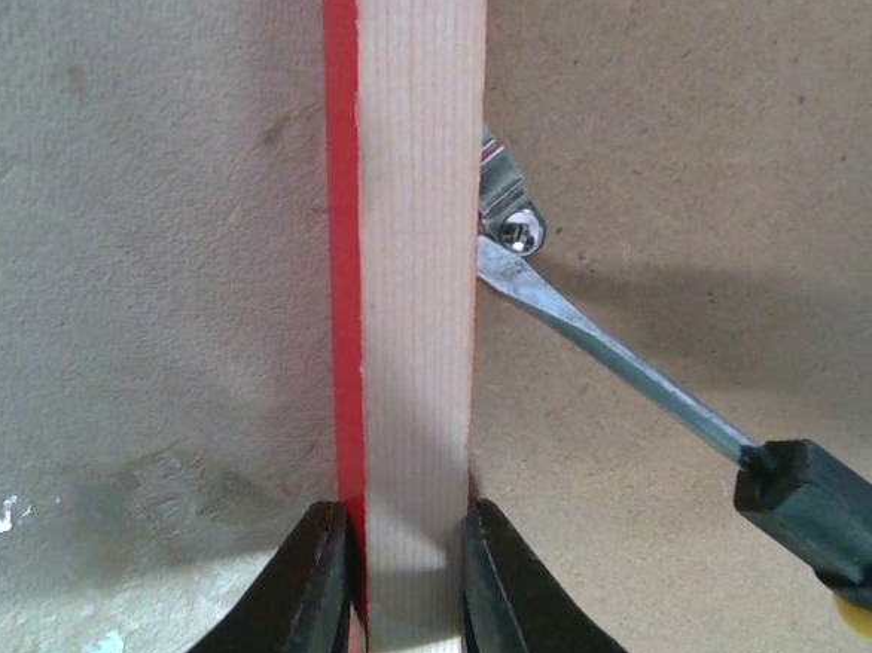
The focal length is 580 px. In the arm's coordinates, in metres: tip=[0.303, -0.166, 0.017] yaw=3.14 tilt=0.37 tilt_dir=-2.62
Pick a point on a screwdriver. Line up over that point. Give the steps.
Screwdriver: pixel (793, 491)
Going straight down, the gripper lands at: (405, 534)
Error right in the picture ≈ 0.039 m
Error up in the picture ≈ 0.019 m
Picture right, in the arm's axes = (cos(yaw), sin(yaw)) = (cos(3.14), sin(3.14)) = (-1.000, 0.002)
Picture up, in the arm's axes = (-sin(yaw), cos(yaw)) = (-0.002, -1.000)
Move = error right · picture right + error up · picture up = 0.039 · (-1.000, 0.002) + 0.019 · (-0.002, -1.000) = (-0.039, -0.019) m
New position = tip + move = (0.303, -0.166) + (-0.039, -0.019) = (0.264, -0.185) m
Length of the move = √((-0.039)² + (-0.019)²) = 0.043 m
Lined up before the move (within 0.02 m)? 0.043 ≥ 0.02, so no
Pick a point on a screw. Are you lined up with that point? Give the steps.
Screw: pixel (523, 229)
Going straight down, the gripper lands at: (405, 534)
Error right in the picture ≈ 0.018 m
Error up in the picture ≈ 0.049 m
Picture right, in the arm's axes = (cos(yaw), sin(yaw)) = (cos(3.14), sin(3.14)) = (-1.000, 0.002)
Picture up, in the arm's axes = (-sin(yaw), cos(yaw)) = (-0.002, -1.000)
Move = error right · picture right + error up · picture up = 0.018 · (-1.000, 0.002) + 0.049 · (-0.002, -1.000) = (-0.018, -0.049) m
New position = tip + move = (0.303, -0.166) + (-0.018, -0.049) = (0.285, -0.215) m
Length of the move = √((-0.018)² + (-0.049)²) = 0.052 m
Lined up (within 0.02 m)? 0.052 ≥ 0.02, so no
